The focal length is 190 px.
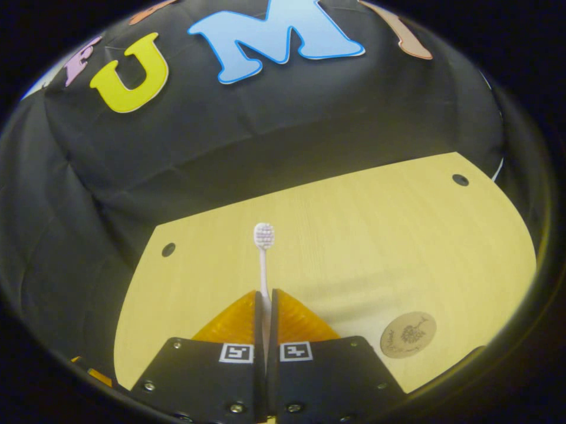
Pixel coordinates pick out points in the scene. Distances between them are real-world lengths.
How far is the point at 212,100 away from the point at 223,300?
547mm

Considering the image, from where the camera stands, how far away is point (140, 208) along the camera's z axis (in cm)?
64.1

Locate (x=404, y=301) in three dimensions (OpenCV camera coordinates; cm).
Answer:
(19.9, 14.9, 23.1)

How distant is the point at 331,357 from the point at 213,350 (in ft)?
0.170

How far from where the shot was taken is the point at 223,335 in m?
0.077

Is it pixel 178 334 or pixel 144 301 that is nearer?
pixel 178 334

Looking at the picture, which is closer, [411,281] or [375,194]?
[411,281]

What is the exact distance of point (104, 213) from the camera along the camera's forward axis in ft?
1.798

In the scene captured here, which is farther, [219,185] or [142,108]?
[219,185]

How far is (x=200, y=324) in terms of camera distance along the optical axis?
0.299m

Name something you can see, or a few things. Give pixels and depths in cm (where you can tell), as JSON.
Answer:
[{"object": "toothbrush", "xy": [263, 248], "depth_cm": 15.9}, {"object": "round brown coaster", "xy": [408, 334]}]

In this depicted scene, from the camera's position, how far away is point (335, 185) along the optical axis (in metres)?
0.549

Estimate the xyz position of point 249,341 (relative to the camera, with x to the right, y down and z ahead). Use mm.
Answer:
(-15, 72, 75)

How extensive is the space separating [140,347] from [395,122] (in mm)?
926

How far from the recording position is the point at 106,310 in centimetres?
42.2

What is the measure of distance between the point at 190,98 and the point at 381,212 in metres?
0.583

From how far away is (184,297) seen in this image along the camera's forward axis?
1.211ft

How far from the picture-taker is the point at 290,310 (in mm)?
111
